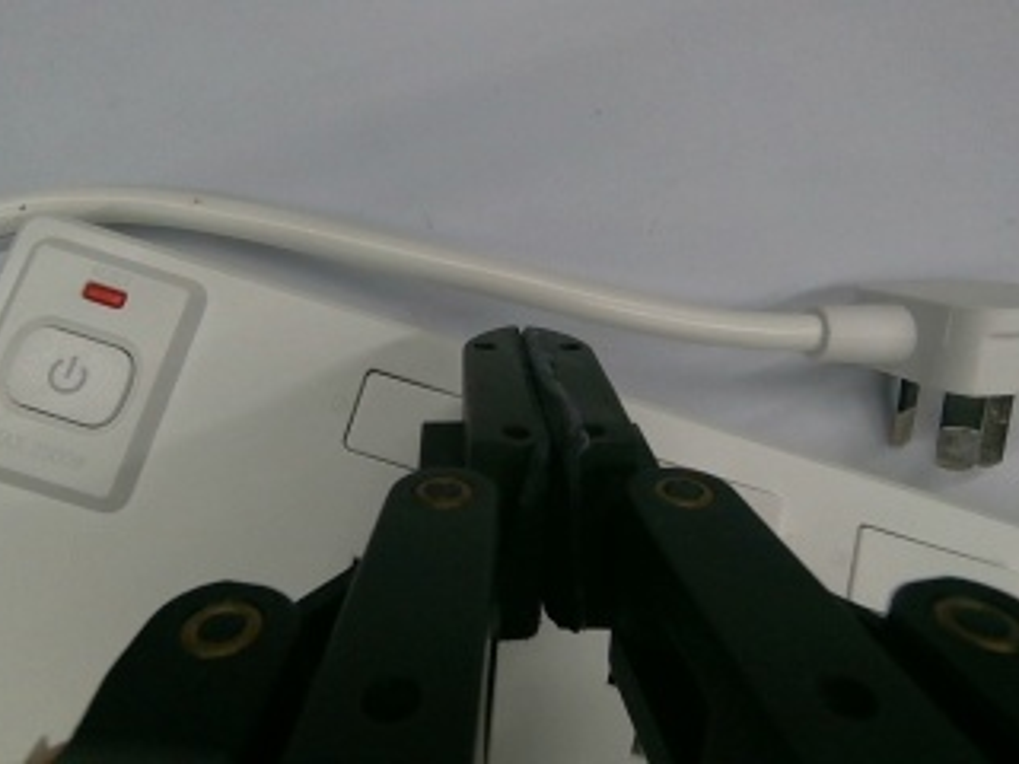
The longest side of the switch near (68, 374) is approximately 2 centimeters.
